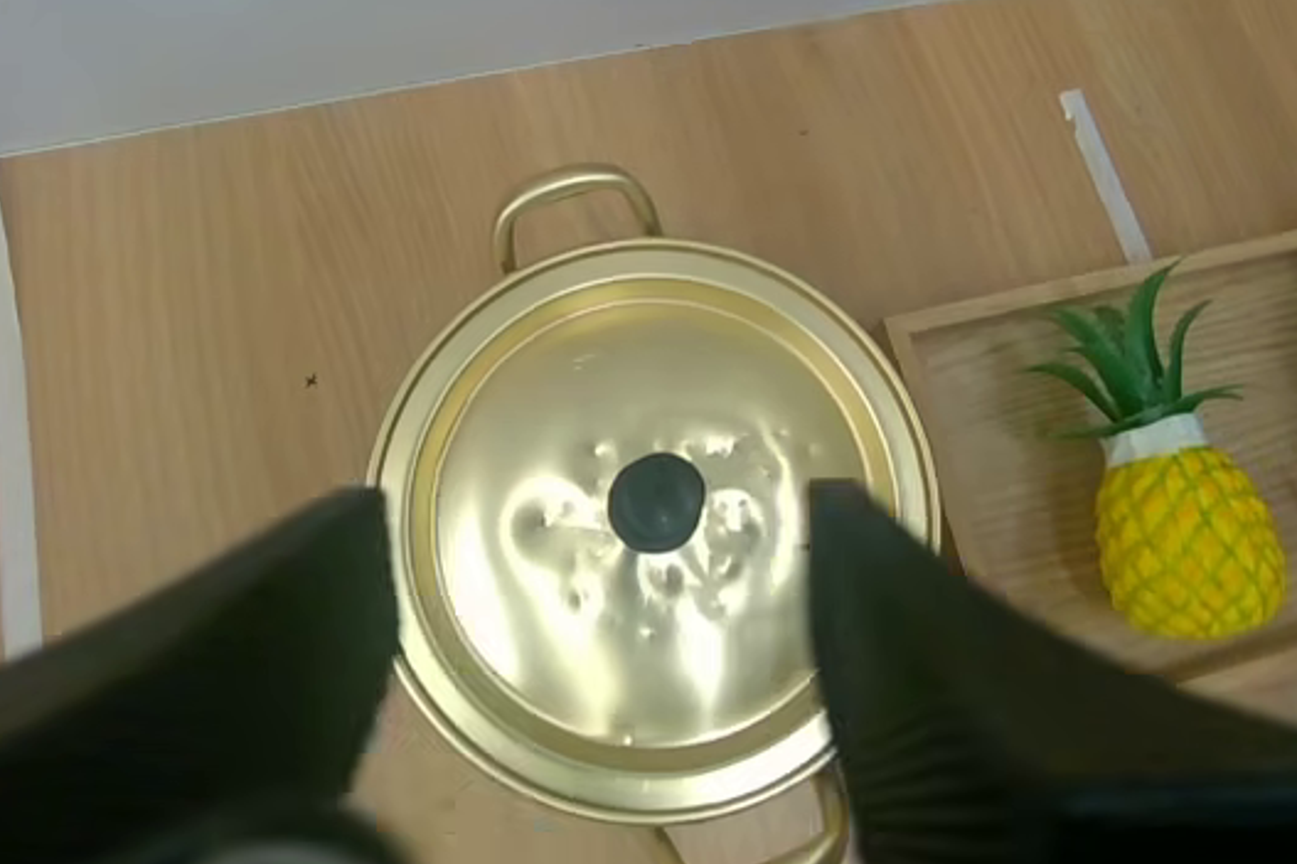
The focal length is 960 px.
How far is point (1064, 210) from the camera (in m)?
0.419
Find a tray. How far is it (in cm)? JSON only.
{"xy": [1017, 486], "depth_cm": 36.7}
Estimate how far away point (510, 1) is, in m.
0.371
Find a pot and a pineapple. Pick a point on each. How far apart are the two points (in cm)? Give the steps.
Pot: at (601, 449), depth ≈ 28.8 cm
Pineapple: at (1187, 535), depth ≈ 31.0 cm
Difference across the image ≈ 19.1 cm
Depth difference = 31.0 - 28.8 = 2.2 cm
Total distance = sqrt(difference across the image^2 + depth difference^2) = sqrt(19.1^2 + 2.2^2) = 19.2 cm
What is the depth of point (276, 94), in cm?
38.7
